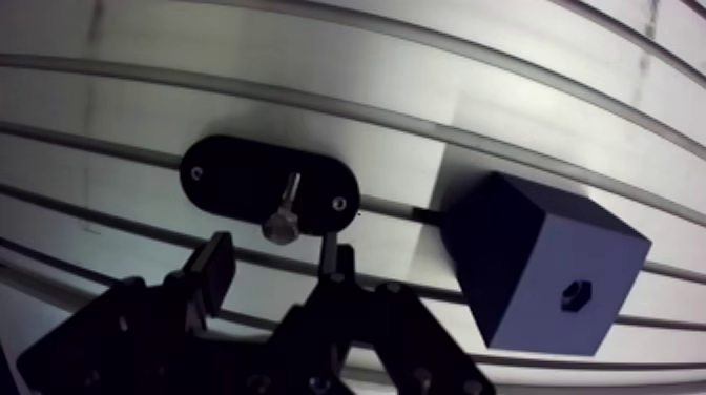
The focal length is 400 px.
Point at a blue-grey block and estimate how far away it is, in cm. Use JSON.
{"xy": [535, 242], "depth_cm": 16.5}
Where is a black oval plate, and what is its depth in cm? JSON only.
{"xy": [236, 191], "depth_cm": 21.7}
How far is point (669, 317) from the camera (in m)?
0.268
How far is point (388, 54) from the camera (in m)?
0.203
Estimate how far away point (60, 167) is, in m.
0.224
